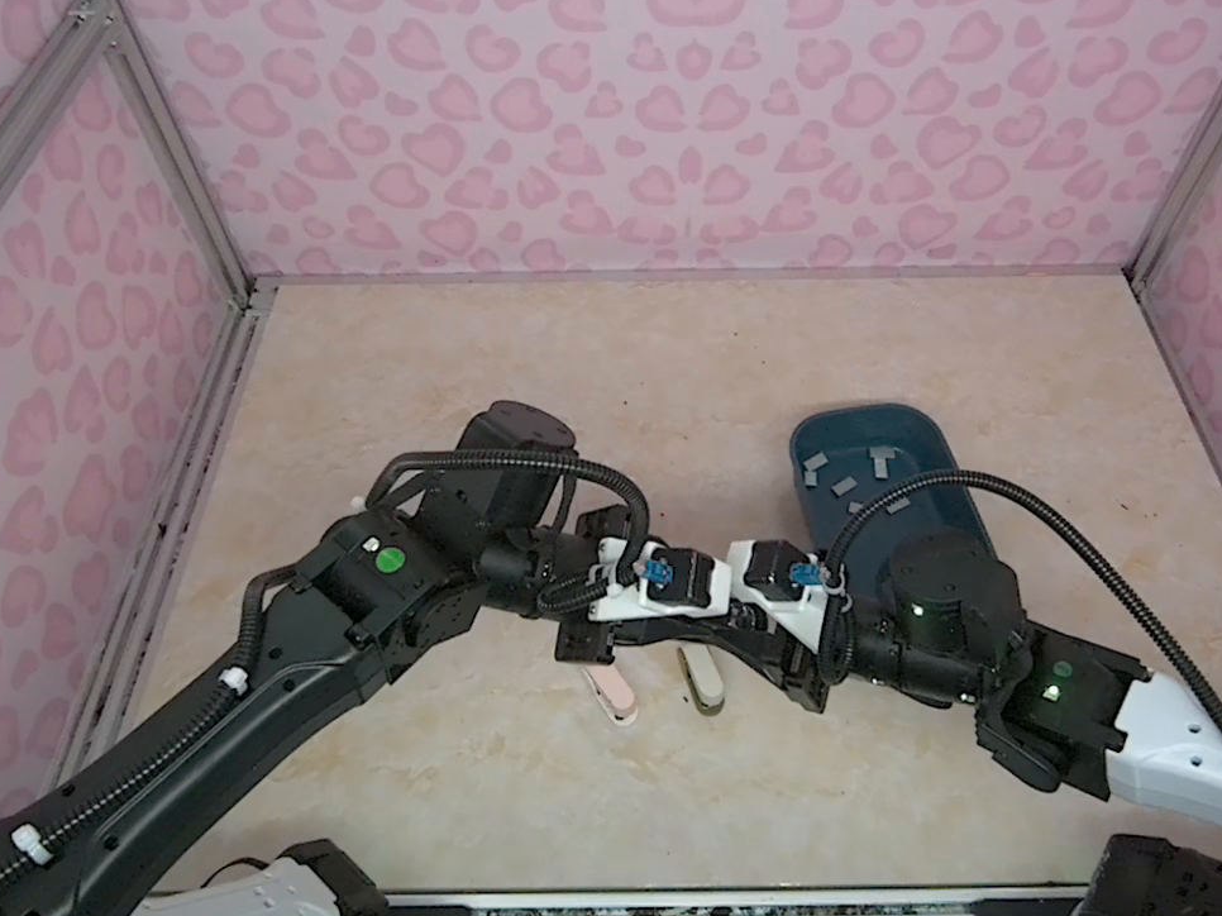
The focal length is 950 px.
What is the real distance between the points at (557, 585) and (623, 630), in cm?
5.2
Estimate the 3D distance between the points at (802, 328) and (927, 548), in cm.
62.1
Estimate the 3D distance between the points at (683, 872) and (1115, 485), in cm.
61.1
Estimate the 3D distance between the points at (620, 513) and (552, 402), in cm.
50.2
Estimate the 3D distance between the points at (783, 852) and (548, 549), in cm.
40.5
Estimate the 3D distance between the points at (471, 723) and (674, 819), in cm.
20.4
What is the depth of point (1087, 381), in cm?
112.9
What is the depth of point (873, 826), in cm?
81.5
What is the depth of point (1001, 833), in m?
0.808
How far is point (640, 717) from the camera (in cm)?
86.9
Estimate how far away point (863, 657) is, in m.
0.626
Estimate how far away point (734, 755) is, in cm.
85.3
